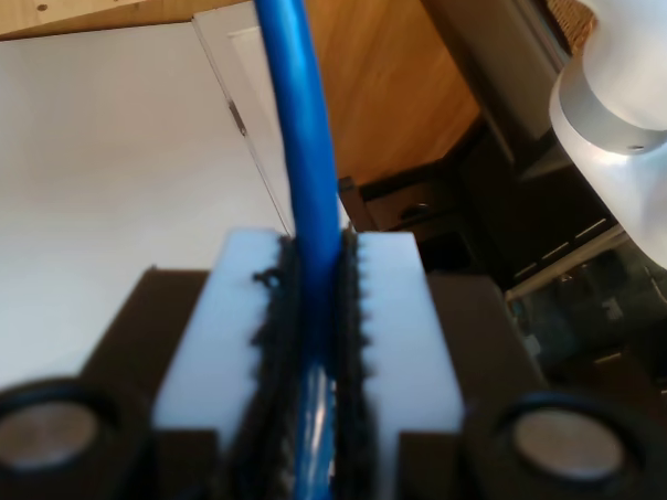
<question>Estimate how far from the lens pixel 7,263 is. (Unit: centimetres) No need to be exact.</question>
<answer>I'd estimate 126 cm.</answer>
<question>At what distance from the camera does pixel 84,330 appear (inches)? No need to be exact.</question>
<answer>Close to 50 in.</answer>
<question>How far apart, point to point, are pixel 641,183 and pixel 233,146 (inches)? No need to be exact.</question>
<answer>Roughly 48 in in a straight line.</answer>
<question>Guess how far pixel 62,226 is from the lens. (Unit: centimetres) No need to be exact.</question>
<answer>Around 134 cm.</answer>
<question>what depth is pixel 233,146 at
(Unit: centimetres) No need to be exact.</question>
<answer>About 161 cm.</answer>
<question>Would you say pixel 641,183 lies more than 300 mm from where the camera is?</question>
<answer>Yes.</answer>
